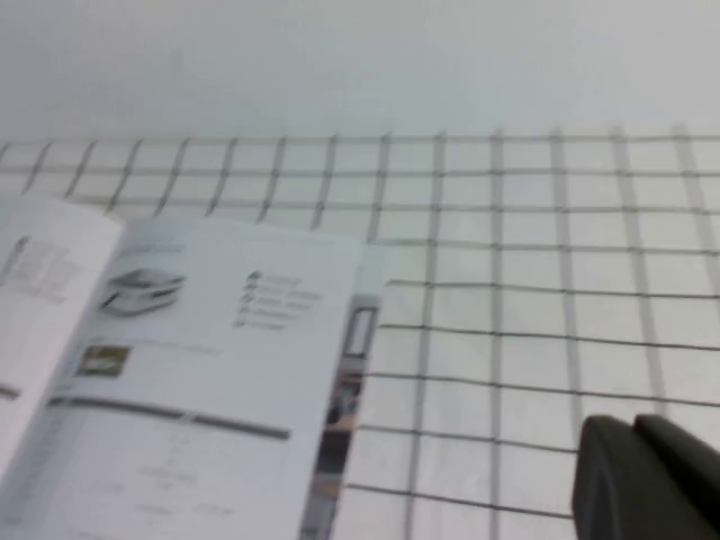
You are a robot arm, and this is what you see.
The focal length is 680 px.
Is the camera more than 20cm away from the page seen at (192, 372)?
=> yes
Pixel (452, 102): less than 40cm from camera?
=> no
Where along the depth axis is pixel (689, 244), counting from the camera (cm)? Round it.
=> 49
